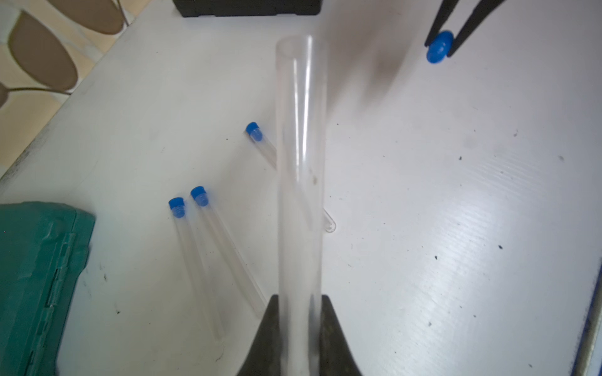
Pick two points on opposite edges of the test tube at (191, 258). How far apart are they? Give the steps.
Real span ≈ 15.5 cm
Endpoints: (173, 198), (217, 340)
Span in the image = √((217 − 173)² + (340 − 198)²) = 149 px
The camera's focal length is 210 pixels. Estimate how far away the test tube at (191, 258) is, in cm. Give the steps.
Depth = focal length × real span / span in the image = 210 × 15.5 / 149 = 21.8 cm
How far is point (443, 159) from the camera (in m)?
0.226
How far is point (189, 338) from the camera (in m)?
0.219
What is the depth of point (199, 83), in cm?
31.5
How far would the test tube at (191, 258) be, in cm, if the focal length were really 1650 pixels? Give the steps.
Depth = focal length × real span / span in the image = 1650 × 15.5 / 149 = 171.6 cm
